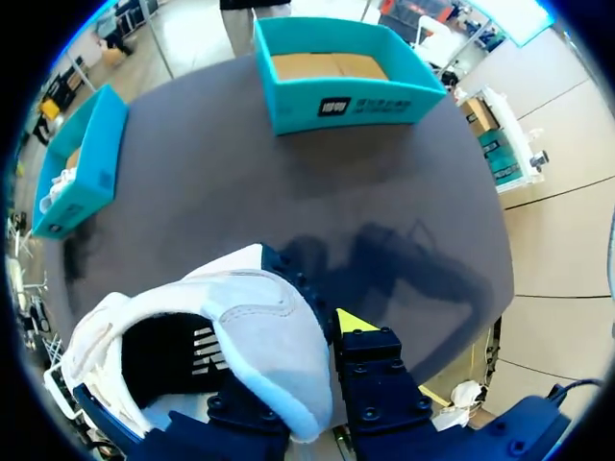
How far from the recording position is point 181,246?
0.985ft

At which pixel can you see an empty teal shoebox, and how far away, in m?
(346, 81), 0.246 m

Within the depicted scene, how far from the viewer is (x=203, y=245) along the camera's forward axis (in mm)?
310

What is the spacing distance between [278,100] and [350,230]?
0.842 feet

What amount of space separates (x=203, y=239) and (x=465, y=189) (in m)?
0.64

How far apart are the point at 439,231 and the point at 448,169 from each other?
18.2 centimetres

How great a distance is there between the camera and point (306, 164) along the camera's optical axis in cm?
36.2

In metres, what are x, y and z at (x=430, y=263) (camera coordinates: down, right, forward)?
(0.060, 0.237, 0.393)

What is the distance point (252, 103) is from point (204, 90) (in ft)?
0.49

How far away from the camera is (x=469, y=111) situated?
1004mm

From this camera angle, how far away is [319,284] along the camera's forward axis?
0.34 m

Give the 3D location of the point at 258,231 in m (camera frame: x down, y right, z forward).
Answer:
(-0.007, -0.105, 0.332)

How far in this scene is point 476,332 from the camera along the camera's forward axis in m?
0.41

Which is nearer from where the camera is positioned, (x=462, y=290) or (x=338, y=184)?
(x=338, y=184)

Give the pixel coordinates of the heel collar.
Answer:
[260,327]

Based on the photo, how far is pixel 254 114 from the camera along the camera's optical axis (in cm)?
35.3

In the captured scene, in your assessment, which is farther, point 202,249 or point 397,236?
point 397,236

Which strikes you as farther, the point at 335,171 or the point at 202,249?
the point at 335,171

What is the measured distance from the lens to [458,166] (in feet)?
1.48
